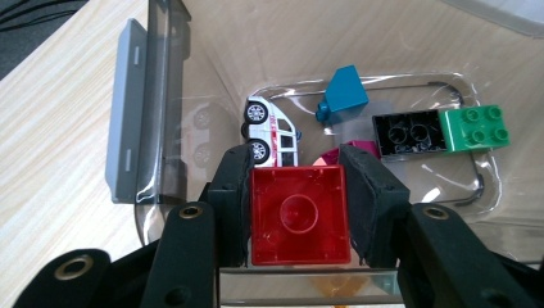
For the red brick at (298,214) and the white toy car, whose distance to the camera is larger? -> white toy car
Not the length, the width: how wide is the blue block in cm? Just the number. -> 3.4
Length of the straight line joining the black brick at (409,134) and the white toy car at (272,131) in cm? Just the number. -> 10.1
